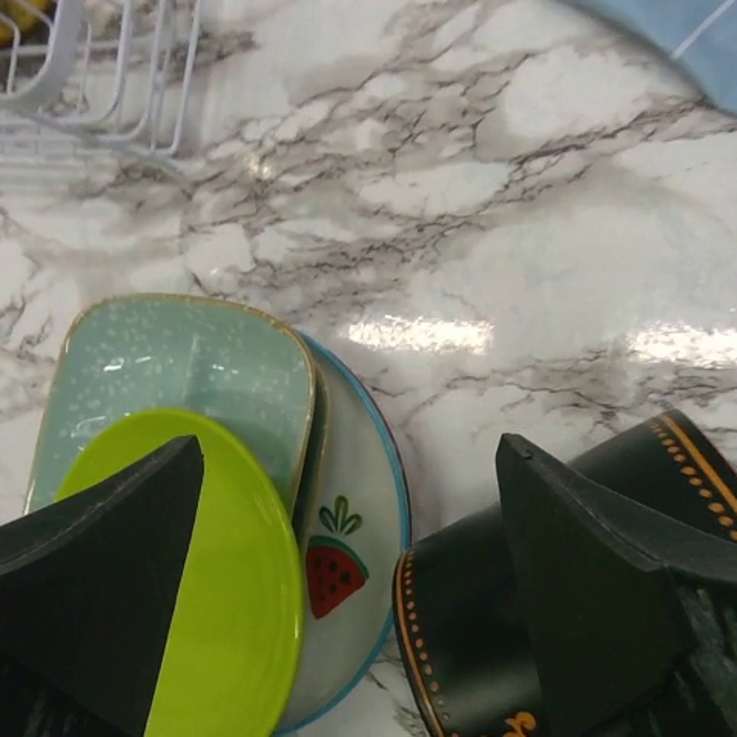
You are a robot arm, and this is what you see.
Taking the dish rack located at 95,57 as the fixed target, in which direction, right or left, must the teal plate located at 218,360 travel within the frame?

left

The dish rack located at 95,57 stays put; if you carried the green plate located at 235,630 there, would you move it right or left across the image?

left

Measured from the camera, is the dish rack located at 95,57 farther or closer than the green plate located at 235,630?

farther

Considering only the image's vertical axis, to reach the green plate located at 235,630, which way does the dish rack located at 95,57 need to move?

down

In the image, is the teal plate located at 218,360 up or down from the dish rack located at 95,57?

down

